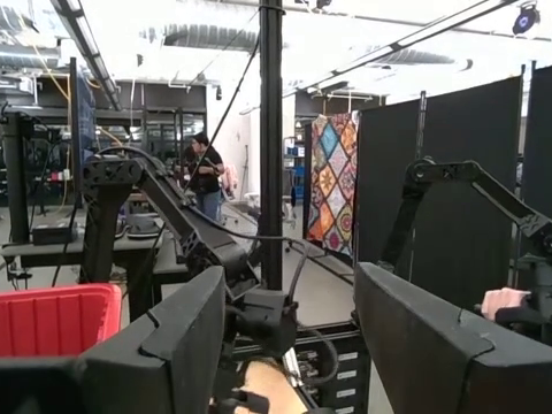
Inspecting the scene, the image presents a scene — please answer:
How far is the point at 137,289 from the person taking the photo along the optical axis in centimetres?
109.5

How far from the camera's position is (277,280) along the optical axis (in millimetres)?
749

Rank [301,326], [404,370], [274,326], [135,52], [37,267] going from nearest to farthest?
[404,370] → [274,326] → [301,326] → [37,267] → [135,52]

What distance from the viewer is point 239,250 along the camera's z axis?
0.52 m

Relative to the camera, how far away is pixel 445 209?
289.6cm

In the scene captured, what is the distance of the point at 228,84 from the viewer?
572.1cm

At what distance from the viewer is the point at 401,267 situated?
3.38 meters

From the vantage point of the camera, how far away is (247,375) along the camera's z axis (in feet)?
2.28

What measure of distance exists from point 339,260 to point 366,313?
4.33 meters

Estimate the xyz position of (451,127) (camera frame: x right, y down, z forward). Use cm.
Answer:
(128.8, -59.0, 282.6)

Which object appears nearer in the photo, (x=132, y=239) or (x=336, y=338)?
(x=336, y=338)

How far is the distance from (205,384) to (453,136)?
306.6cm

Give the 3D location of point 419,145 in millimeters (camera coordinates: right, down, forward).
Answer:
(1155, -499, 3097)

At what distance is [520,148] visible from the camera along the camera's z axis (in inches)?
92.91

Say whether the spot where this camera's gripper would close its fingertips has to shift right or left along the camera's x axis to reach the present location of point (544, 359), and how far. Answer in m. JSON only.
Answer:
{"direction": "right", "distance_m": 0.035}

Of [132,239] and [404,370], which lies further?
[132,239]

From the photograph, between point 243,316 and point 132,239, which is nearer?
point 243,316

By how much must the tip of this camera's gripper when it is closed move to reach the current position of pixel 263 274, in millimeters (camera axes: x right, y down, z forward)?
(-29, 115, 639)

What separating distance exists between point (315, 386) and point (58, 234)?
86.0cm

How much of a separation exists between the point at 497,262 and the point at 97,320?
8.745 feet

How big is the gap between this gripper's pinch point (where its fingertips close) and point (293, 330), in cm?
40.9

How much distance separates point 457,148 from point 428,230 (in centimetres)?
68.6

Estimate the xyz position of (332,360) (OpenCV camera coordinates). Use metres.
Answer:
(0.120, 0.327, 0.795)

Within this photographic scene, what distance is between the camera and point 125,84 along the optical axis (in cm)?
541.4

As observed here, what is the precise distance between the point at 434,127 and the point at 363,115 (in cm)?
90.5

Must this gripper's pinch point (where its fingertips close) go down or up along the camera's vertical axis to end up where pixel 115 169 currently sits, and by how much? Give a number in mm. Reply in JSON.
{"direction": "up", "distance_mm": 76}

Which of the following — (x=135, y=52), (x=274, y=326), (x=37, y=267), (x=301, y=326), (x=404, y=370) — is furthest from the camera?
(x=135, y=52)
